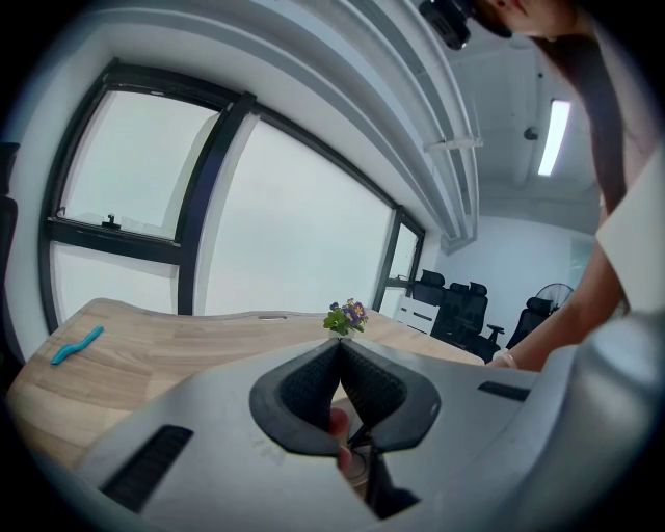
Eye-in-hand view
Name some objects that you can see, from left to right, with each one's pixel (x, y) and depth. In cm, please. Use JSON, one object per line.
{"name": "potted purple flower", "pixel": [351, 317], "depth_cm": 48.2}
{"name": "black office chair", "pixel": [430, 290], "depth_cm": 164.0}
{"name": "black office chair", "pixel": [467, 337], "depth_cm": 148.8}

